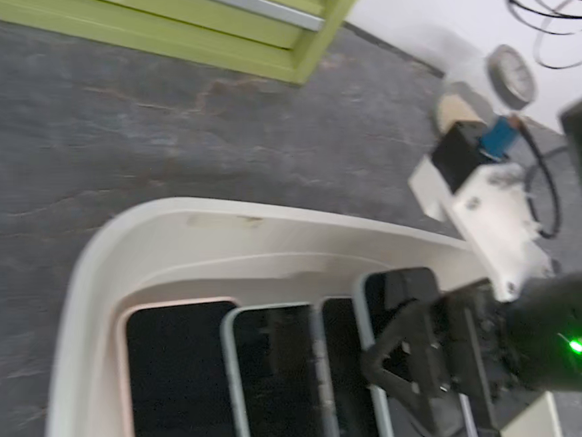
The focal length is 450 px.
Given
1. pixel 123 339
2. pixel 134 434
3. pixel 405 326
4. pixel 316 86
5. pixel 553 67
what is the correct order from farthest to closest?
pixel 553 67 > pixel 316 86 > pixel 123 339 > pixel 134 434 > pixel 405 326

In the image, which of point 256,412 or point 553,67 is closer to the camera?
point 256,412

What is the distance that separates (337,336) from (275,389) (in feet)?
0.176

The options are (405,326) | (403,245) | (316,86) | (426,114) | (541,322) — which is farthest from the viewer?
(426,114)

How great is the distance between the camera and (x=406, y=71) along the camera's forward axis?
0.571m

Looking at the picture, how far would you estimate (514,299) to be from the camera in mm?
208

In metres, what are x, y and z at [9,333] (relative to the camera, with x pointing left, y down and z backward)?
(0.154, 0.063, -0.285)

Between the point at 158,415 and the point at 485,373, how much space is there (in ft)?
0.610

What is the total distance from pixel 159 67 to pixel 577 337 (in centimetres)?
36.2

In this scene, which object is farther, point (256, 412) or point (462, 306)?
point (256, 412)

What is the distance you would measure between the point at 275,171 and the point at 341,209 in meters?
0.069

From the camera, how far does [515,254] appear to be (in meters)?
0.220

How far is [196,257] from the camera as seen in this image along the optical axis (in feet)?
1.037

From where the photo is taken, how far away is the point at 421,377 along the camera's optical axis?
0.691 ft

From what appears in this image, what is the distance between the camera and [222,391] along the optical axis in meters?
0.277

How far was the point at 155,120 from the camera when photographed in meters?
0.387

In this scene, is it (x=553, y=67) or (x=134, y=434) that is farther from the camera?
(x=553, y=67)

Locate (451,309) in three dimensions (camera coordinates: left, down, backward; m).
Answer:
(-0.079, 0.041, -0.206)

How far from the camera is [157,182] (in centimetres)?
36.5

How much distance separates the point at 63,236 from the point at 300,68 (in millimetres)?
246

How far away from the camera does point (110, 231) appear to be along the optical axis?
0.250 metres

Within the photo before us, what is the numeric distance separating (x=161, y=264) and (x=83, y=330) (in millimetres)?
85

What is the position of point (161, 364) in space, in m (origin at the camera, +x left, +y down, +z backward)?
(0.075, 0.083, -0.278)
